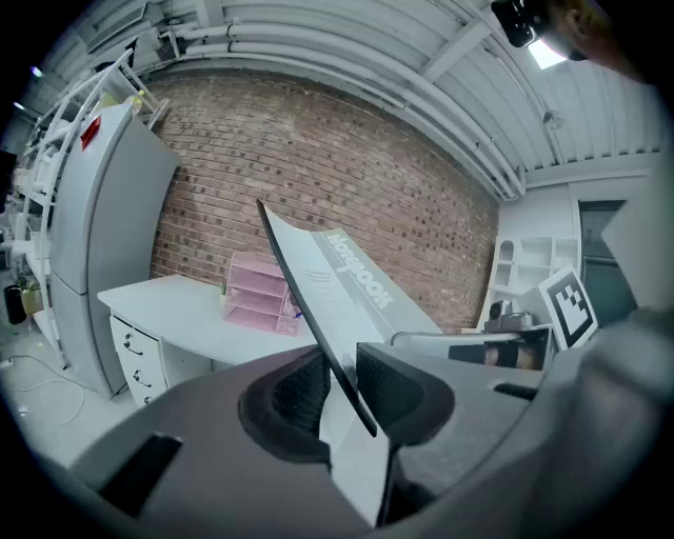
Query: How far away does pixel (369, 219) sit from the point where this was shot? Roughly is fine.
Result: In camera coordinates, pixel (369, 219) has a depth of 1088 mm.
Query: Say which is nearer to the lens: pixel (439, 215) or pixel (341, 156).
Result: Measured from the camera, the closer of pixel (439, 215) and pixel (341, 156) is pixel (341, 156).
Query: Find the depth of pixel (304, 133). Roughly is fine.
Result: As far as I can tell, pixel (304, 133) is 896 mm from the camera.
